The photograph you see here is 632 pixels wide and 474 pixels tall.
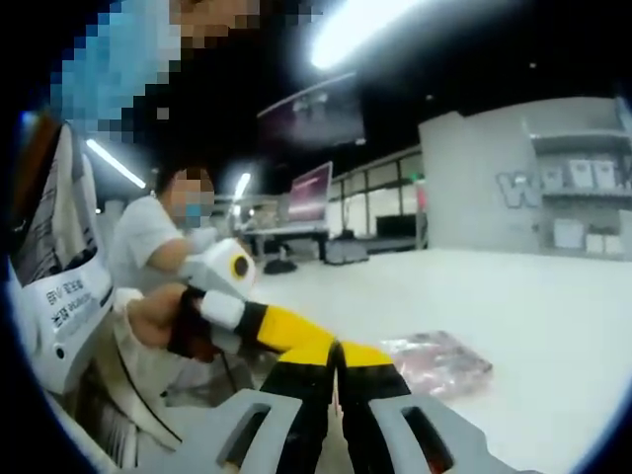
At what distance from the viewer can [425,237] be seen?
2.784 meters

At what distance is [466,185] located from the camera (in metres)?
2.285

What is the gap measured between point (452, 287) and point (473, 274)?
0.171 meters

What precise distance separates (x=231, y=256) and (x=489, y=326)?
304 millimetres

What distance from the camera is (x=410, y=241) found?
2730 mm

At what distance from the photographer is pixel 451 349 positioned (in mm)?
163

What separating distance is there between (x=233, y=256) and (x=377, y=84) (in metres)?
2.864

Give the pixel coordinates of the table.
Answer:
(533,306)

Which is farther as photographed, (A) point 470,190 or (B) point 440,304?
(A) point 470,190

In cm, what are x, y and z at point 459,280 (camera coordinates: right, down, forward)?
(30.0, 8.2, 41.4)

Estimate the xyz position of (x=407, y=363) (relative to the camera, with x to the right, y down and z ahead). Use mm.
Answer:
(68, 104, 155)

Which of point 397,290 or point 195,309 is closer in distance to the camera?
point 195,309

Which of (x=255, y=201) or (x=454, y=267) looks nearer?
(x=454, y=267)

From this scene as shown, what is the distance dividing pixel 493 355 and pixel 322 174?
780 mm

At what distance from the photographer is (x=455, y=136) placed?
7.519ft

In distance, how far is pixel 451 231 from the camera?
249.6 centimetres

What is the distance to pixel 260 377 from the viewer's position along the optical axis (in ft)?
0.454

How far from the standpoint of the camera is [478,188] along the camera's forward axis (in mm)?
2159
